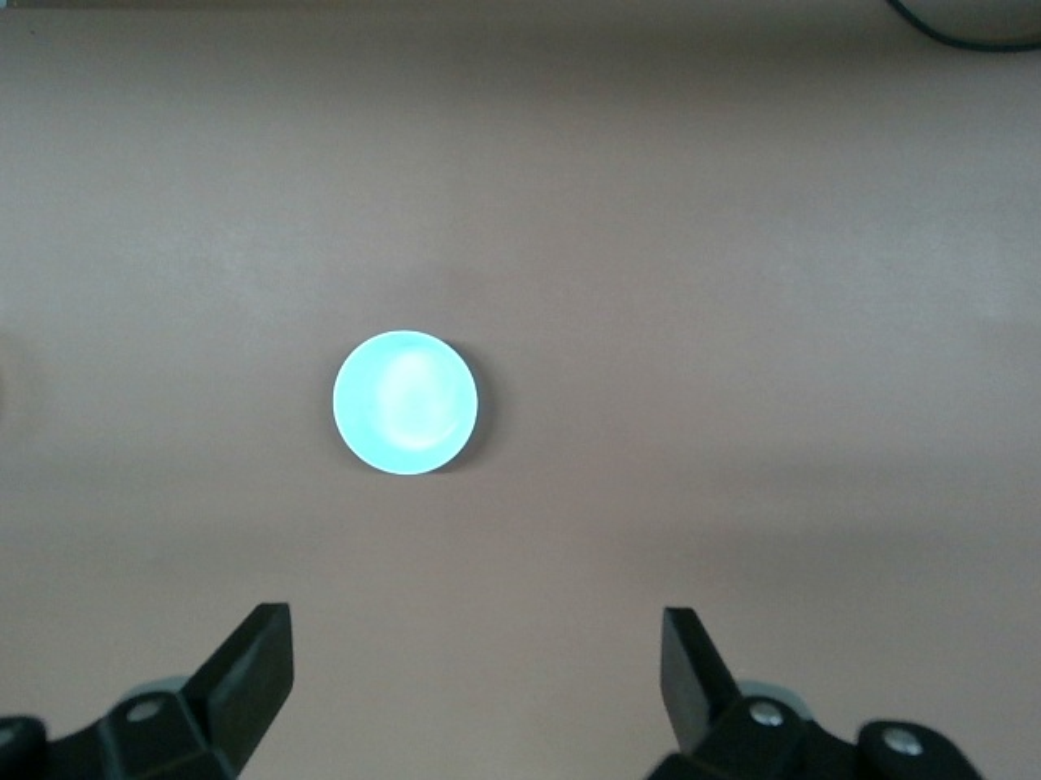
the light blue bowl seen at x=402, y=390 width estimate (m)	0.12
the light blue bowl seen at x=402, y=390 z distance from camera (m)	0.55
